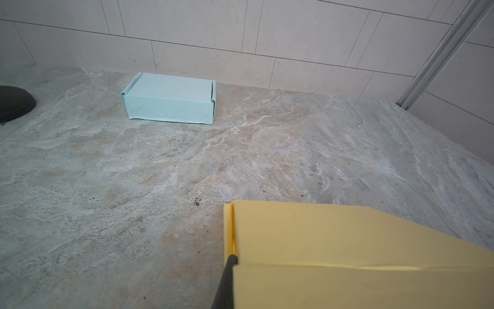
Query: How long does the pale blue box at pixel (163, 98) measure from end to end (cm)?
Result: I'd guess 15.4 centimeters.
